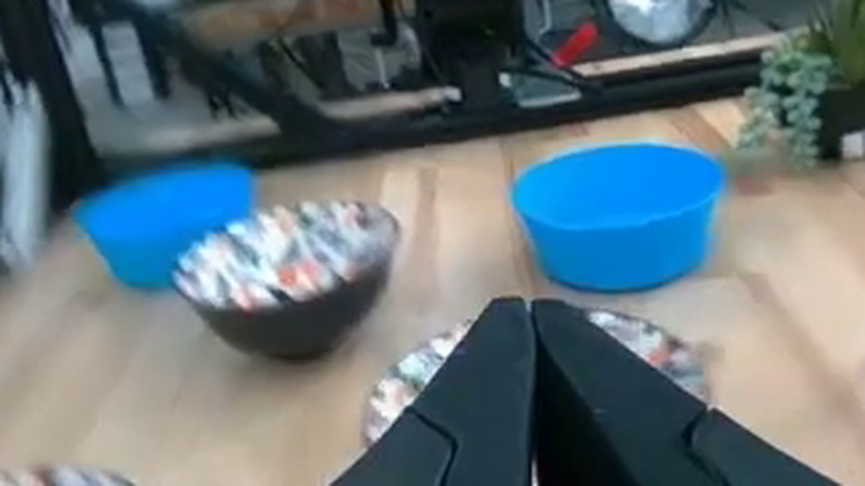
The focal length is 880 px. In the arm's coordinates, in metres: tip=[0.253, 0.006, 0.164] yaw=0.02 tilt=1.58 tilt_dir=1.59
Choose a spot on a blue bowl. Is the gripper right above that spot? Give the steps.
Blue bowl: at (613, 202)
Where the gripper would land: below the image
Gap right in the image ≈ 0.046 m
Gap up in the image ≈ 0.403 m
Image right, in the arm's axes = (cos(yaw), sin(yaw)) = (cos(0.02), sin(0.02)) = (1.000, 0.020)
Image up, in the arm's axes = (-sin(yaw), cos(yaw)) = (-0.020, 1.000)
Move = gap right · image right + gap up · image up = 0.046 · (1.000, 0.020) + 0.403 · (-0.020, 1.000) = (0.038, 0.404) m
Target = tip + move = (0.253, 0.006) + (0.038, 0.404) = (0.291, 0.410) m
Length of the move = √(0.038² + 0.404²) = 0.406 m
Lined up (within 0.02 m)? 0.406 ≥ 0.02, so no
